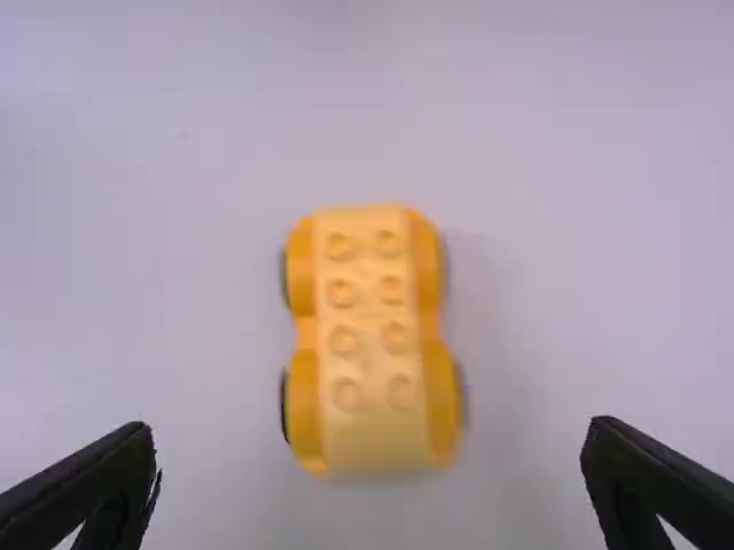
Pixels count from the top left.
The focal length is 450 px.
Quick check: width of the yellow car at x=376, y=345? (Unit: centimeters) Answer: Best guess: 5.1 centimeters.
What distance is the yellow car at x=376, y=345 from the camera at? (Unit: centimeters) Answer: 14.1 centimeters or so.
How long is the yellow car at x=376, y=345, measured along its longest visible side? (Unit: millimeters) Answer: About 88 millimeters, I think.
